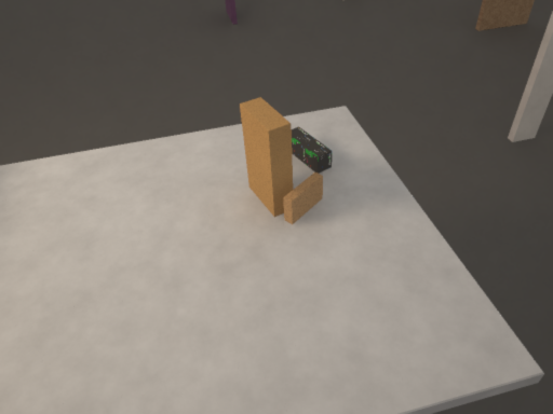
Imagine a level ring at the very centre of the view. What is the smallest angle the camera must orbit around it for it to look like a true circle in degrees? 48 degrees
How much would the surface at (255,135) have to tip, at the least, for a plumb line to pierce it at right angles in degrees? 90 degrees
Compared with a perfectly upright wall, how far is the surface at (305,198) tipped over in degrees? 1 degree
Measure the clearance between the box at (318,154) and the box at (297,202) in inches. 2.7 inches
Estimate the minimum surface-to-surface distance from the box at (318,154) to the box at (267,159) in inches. 3.8 inches
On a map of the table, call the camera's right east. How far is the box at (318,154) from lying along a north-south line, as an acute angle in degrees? 31 degrees
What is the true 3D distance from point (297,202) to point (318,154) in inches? 6.2 inches
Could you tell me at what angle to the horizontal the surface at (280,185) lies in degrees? 90 degrees
